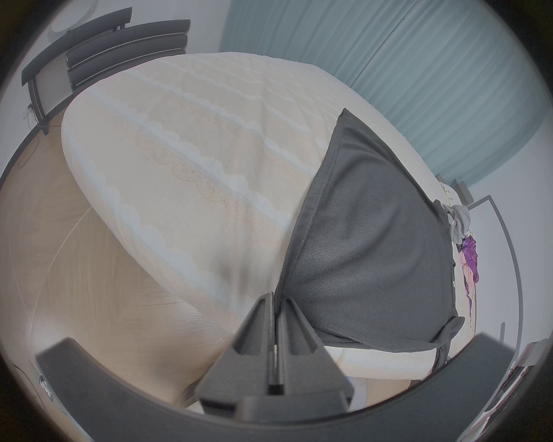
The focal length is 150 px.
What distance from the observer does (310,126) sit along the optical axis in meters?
0.215

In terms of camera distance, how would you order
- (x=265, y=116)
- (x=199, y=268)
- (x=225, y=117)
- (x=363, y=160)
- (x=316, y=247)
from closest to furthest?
1. (x=199, y=268)
2. (x=316, y=247)
3. (x=225, y=117)
4. (x=265, y=116)
5. (x=363, y=160)

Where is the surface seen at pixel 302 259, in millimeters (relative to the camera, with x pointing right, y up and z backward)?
(21, -31, -117)

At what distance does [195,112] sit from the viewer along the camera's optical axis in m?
0.140

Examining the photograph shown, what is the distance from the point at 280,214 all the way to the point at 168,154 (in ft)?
0.381

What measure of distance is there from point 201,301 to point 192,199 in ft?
0.257

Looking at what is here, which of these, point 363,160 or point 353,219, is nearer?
point 353,219

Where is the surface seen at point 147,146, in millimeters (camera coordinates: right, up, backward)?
(-120, 70, -104)

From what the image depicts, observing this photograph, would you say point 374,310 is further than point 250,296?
Yes

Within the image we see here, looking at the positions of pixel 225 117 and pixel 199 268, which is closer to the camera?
pixel 199 268

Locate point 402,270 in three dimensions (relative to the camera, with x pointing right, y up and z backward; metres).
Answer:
(0.168, -0.066, -0.156)

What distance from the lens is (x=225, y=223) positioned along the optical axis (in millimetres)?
109

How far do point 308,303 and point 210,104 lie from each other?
0.252m

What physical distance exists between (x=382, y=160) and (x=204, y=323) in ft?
2.133

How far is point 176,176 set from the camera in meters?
0.106

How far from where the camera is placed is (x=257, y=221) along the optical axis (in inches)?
4.67

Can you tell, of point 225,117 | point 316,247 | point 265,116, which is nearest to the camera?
point 316,247

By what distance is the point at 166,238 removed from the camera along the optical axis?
0.092 m

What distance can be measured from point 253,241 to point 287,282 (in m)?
0.042

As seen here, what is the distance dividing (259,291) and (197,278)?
4.5cm

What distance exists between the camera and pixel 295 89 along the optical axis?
0.284m

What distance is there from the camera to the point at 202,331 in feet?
1.253

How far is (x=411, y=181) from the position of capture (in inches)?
11.16
